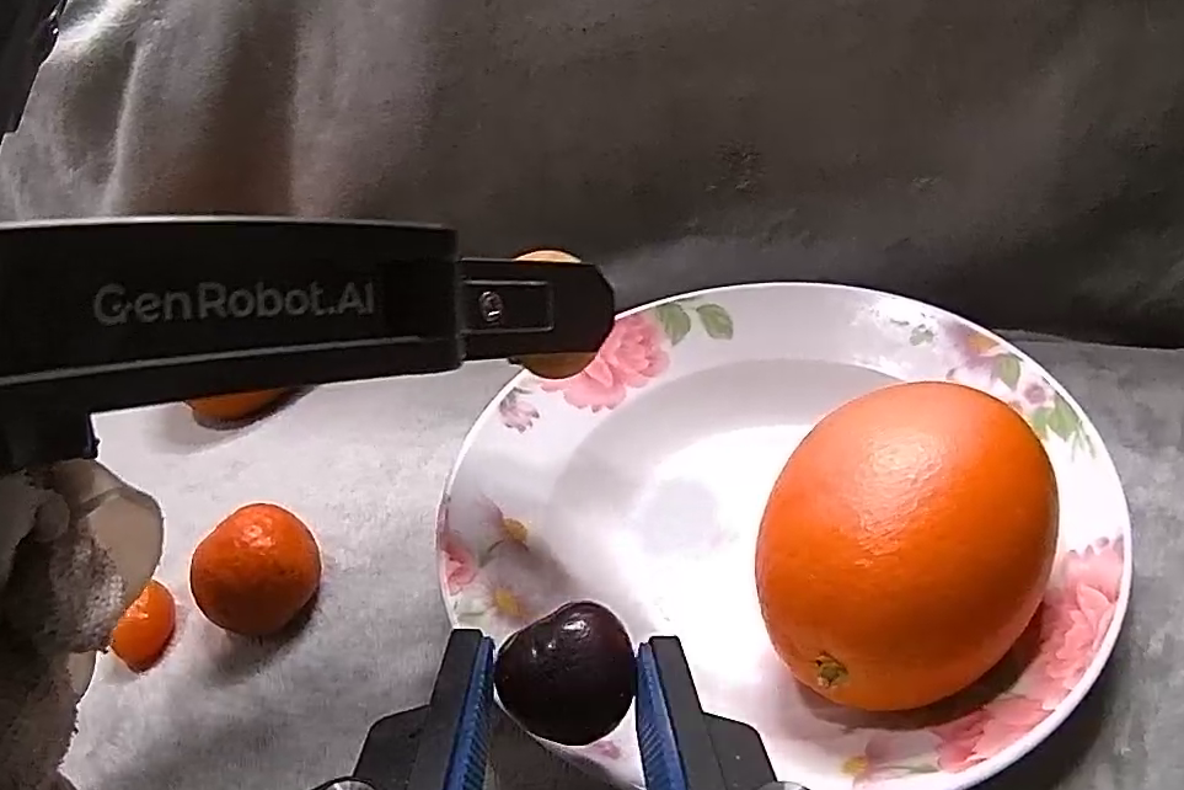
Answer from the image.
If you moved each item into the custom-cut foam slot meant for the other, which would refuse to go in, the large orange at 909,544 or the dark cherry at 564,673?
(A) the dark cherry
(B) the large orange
(B)
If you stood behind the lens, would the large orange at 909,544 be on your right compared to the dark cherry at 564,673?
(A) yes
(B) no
(A)
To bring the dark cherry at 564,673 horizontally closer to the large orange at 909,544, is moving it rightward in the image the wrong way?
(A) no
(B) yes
(A)
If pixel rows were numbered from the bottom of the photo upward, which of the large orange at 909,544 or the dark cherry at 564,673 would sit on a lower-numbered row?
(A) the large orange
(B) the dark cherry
(B)
